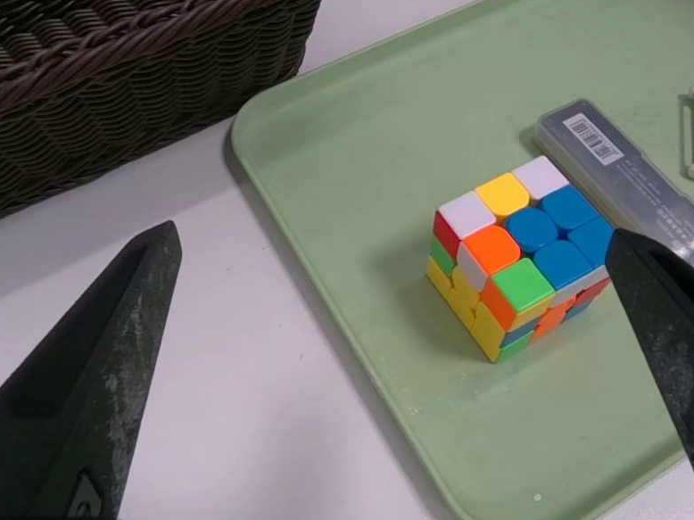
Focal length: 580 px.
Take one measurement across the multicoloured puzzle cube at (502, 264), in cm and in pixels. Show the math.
Real size ~ 7.3 cm
Endpoints: (449, 304), (588, 202)
Apparent size = sqrt((588 - 449)**2 + (304 - 202)**2) = 172 px
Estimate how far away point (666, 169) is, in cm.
30.4
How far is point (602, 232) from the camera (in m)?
0.224
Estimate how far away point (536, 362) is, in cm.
25.6
